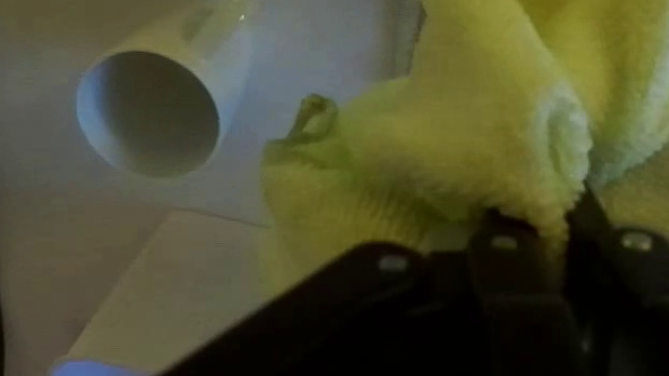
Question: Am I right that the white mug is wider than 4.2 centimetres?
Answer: yes

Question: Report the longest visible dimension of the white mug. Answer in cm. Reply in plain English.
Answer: Around 11.7 centimetres, longest side.

